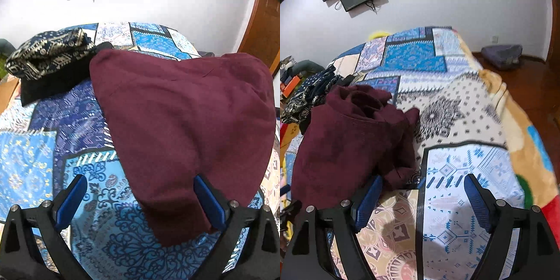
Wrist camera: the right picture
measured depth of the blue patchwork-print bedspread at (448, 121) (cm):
19.0
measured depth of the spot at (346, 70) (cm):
52.3
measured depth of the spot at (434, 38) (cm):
48.2
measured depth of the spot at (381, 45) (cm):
50.3
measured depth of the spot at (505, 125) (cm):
19.2
